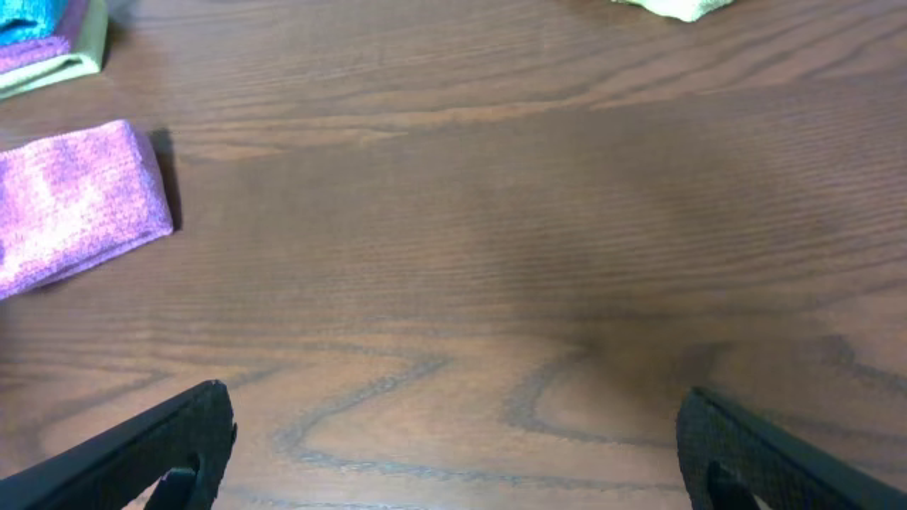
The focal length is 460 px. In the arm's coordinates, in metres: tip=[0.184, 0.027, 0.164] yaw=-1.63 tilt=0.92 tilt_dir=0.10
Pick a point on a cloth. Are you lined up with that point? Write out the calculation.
Cloth: at (82, 199)
Spot straight below the gripper: (513, 465)
Offset right in the image ≈ -0.320 m
Offset up in the image ≈ 0.185 m
Image right, in the arm's axes = (cos(yaw), sin(yaw)) = (cos(-1.63), sin(-1.63)) = (-0.059, -0.998)
Image up, in the arm's axes = (-sin(yaw), cos(yaw)) = (0.998, -0.059)
Move = offset right · image right + offset up · image up = -0.320 · (-0.059, -0.998) + 0.185 · (0.998, -0.059) = (0.204, 0.308) m
Target = tip + move = (0.184, 0.027) + (0.204, 0.308) = (0.388, 0.335) m
Distance to move = √(0.204² + 0.308²) = 0.369 m
Lined up (within 0.02 m)? 0.369 ≥ 0.02, so no
